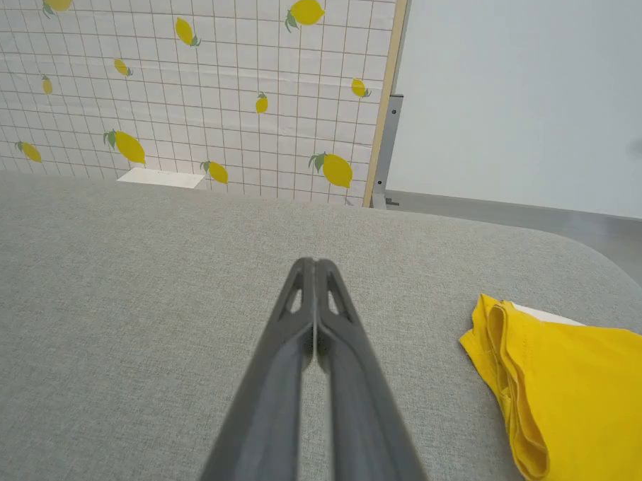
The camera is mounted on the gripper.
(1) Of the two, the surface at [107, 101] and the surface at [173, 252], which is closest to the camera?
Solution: surface at [173, 252]
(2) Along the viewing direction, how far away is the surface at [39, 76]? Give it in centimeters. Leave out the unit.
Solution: 84.8
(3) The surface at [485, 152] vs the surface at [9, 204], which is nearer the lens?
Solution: surface at [9, 204]
